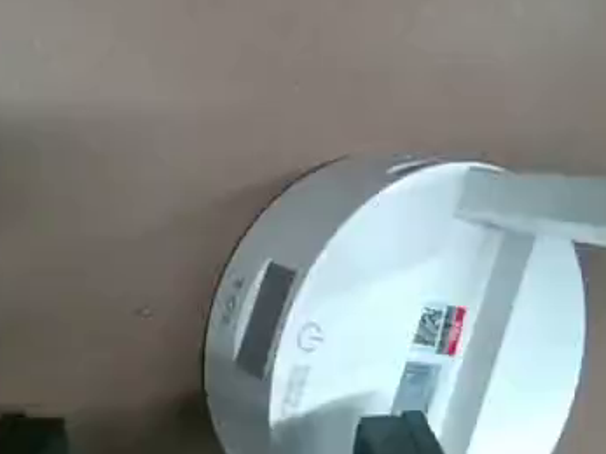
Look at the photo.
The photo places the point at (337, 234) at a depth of 16.3 cm.
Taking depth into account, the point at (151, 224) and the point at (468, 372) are 10.3 cm apart.
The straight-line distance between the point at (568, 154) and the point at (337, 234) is 13.9 cm.
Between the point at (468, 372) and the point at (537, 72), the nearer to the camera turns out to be the point at (468, 372).
